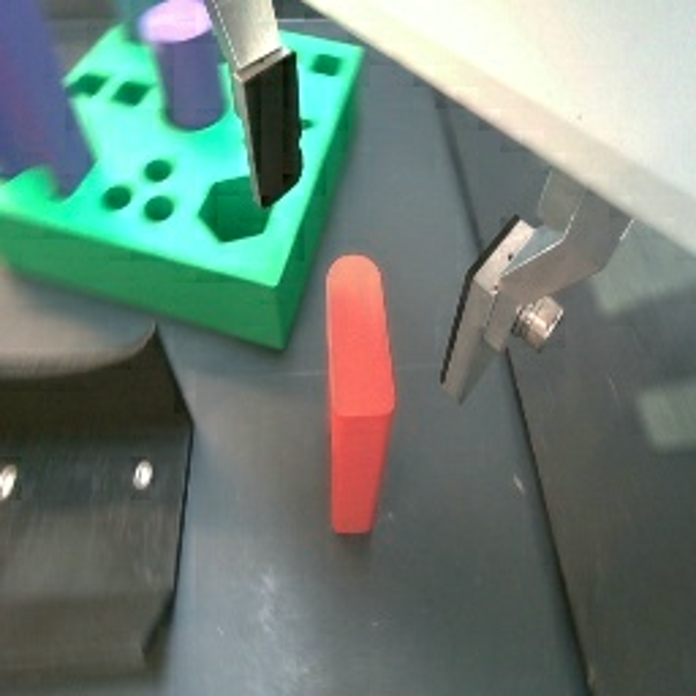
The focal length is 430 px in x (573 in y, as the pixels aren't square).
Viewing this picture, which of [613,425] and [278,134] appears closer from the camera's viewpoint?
[278,134]

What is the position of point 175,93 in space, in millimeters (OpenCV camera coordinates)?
(-119, -138, 304)

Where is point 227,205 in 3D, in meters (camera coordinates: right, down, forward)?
(-0.082, -0.078, 0.308)

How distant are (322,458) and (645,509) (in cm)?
16.9

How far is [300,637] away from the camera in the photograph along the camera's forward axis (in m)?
0.215

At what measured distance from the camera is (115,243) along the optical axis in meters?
0.268

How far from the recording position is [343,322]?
0.582 ft

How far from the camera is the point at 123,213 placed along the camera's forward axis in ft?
0.914

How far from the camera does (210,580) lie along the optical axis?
226 millimetres

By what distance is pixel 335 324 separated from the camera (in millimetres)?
176

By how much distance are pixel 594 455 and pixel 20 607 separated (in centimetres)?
30.0

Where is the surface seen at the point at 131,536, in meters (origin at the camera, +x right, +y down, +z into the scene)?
(-0.113, 0.077, 0.228)

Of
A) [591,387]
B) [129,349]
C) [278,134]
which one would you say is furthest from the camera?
[591,387]

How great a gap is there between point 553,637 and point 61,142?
36.3 centimetres

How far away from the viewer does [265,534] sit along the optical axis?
23.8 centimetres

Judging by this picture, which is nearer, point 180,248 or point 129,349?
point 129,349

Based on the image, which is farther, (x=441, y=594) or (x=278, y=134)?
(x=441, y=594)

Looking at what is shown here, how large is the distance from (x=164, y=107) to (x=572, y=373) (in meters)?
0.325

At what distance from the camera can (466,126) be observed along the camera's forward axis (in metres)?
0.384

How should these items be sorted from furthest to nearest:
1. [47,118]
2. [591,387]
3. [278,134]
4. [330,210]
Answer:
1. [330,210]
2. [47,118]
3. [591,387]
4. [278,134]

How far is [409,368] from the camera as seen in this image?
0.948 feet

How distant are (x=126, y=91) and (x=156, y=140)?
7.5 centimetres

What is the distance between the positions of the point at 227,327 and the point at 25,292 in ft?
0.521
